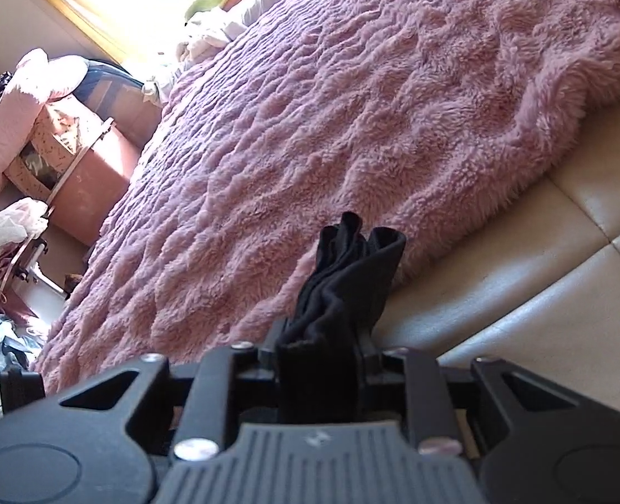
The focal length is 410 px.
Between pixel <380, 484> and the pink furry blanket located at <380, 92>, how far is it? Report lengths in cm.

41.3 cm

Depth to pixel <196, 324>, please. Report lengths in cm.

41.4 cm

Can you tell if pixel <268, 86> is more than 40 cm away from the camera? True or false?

true

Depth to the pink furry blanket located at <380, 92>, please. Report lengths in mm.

406 mm

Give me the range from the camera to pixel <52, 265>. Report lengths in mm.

1815 mm

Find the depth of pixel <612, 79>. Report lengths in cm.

21.2 cm

